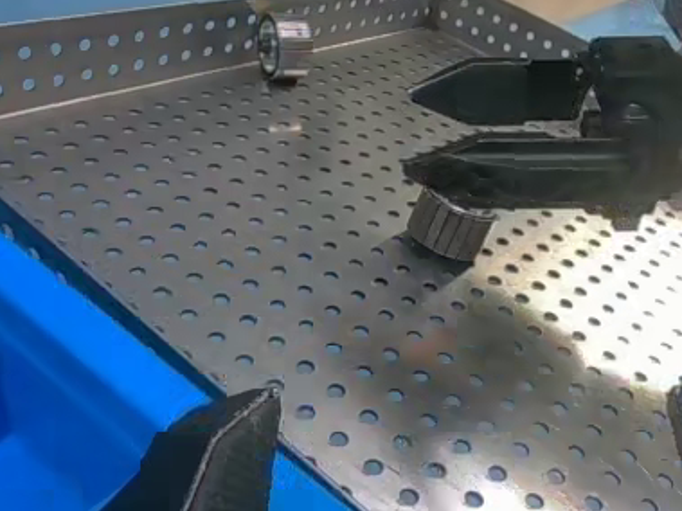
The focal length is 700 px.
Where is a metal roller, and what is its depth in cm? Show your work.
Position in the image: (285, 38)
Endpoints: (286, 15), (286, 83)
Size in pixels = 83 − 15 = 68 px
True size ≈ 3.6 cm
Distance = focal length × true size / size in pixels = 700 × 3.6 / 68 = 37.1 cm
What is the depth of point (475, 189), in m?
0.247
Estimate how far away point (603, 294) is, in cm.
32.5
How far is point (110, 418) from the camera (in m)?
0.147
